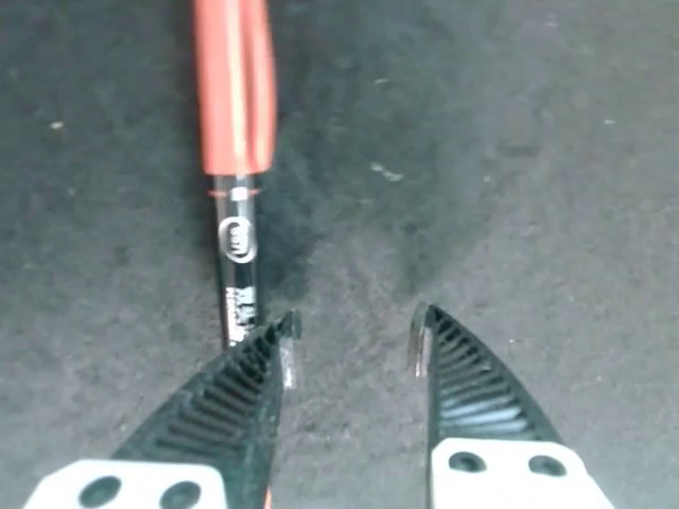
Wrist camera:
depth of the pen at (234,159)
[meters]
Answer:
0.115 meters.
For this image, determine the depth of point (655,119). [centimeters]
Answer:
15.0 centimeters.
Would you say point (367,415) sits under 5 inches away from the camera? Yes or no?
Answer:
No.
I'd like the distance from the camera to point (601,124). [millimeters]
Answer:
146 millimeters.
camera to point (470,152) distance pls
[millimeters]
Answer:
138 millimeters.
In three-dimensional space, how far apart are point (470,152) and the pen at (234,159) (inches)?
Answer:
2.6 inches.
